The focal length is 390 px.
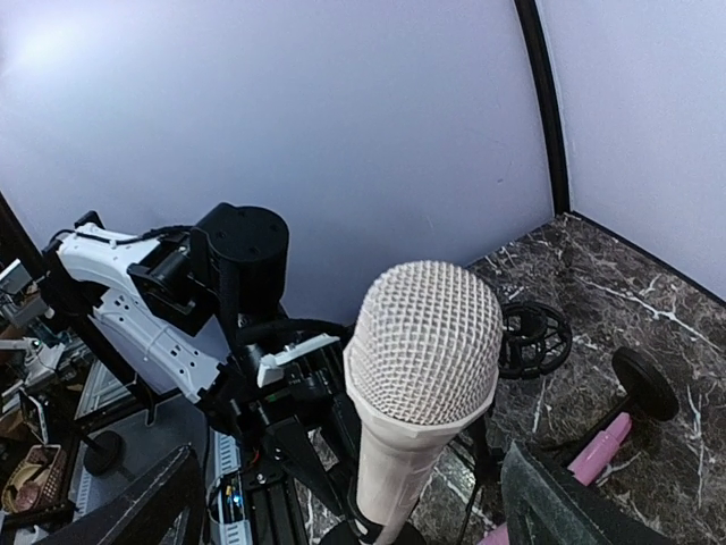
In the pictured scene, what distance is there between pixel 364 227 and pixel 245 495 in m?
0.495

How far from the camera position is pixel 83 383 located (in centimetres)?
101.3

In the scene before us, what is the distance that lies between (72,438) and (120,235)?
2.334ft

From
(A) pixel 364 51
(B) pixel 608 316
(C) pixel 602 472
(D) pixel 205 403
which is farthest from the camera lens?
(A) pixel 364 51

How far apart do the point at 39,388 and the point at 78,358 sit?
195 mm

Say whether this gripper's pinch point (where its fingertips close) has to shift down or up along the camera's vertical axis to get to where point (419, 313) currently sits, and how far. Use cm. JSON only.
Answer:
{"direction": "up", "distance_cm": 4.1}

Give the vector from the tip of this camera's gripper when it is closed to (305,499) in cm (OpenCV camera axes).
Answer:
(-6.4, 25.5, 37.3)

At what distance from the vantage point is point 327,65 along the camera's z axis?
55.5cm

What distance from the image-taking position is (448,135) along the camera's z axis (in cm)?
66.8

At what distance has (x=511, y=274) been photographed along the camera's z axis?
2.233 ft

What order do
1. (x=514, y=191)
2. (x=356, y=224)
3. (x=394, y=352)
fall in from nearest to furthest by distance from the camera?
1. (x=394, y=352)
2. (x=356, y=224)
3. (x=514, y=191)

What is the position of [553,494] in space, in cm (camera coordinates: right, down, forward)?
(4.3, 4.8, 6.7)

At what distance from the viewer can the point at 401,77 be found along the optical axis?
596 mm

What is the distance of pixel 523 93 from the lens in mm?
666

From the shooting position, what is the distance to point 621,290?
54.2 cm

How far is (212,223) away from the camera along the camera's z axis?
0.851 ft

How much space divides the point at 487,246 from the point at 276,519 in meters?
0.661

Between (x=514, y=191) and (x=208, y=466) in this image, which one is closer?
(x=208, y=466)

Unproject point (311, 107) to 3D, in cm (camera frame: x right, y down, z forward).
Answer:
(-6.6, -26.4, 58.0)

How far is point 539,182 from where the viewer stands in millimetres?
772

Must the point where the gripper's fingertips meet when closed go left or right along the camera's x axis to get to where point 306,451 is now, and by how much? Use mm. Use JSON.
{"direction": "left", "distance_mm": 30}

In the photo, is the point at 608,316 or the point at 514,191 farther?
the point at 514,191

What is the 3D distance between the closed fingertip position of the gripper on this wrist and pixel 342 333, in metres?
0.125

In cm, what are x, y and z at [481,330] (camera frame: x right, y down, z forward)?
(3.6, 1.6, 10.3)

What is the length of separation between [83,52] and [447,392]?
2.168 feet

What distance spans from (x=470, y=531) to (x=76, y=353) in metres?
1.206

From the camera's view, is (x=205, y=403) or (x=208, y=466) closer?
(x=205, y=403)
